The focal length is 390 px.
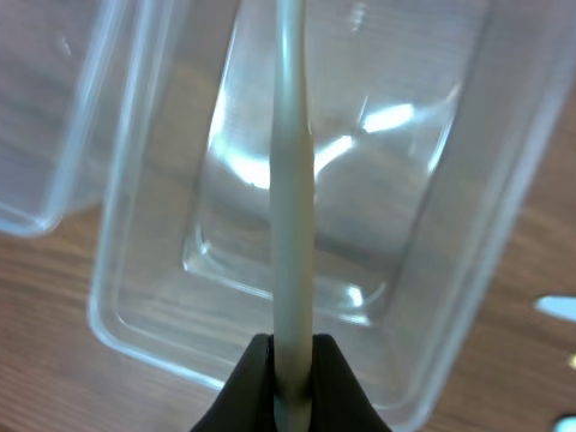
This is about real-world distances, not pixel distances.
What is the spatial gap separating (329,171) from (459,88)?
10.2cm

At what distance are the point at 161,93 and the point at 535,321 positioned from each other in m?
0.320

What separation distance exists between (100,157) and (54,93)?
59 mm

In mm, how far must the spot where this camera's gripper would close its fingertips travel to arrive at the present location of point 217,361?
246

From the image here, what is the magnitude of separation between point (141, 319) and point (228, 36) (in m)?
0.230

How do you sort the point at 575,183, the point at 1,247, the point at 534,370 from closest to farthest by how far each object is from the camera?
the point at 575,183 → the point at 534,370 → the point at 1,247

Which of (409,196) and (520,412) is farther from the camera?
(520,412)

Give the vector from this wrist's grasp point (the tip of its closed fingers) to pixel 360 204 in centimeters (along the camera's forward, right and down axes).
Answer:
(18.6, 5.2, -4.3)

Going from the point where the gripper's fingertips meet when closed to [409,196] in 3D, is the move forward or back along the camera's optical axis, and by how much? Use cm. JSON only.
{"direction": "forward", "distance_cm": 18.0}

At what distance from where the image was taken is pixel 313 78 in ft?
0.880

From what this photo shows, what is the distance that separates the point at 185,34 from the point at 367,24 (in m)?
0.127

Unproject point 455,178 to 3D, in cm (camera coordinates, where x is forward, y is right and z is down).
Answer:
(27.0, 11.7, -2.6)

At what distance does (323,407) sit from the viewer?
0.063 metres

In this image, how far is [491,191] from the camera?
26.9 cm

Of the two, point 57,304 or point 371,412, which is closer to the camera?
point 371,412

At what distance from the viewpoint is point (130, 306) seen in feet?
1.045

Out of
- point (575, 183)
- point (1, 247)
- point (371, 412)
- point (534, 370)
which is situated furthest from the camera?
point (1, 247)

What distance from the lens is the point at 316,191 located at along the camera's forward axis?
283 millimetres

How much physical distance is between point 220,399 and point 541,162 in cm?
27.8

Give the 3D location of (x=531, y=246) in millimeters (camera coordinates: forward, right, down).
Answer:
(272, 171, 22)

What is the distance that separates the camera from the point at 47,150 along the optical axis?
0.302 meters

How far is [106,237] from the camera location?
309mm

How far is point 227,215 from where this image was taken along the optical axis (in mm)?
294

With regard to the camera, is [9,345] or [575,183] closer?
[575,183]

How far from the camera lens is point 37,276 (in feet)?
1.062

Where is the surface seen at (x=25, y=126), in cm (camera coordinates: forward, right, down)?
(30.1, -20.4, -7.0)

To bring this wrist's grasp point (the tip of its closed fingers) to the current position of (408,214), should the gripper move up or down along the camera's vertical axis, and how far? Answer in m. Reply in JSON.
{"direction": "up", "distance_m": 0.036}
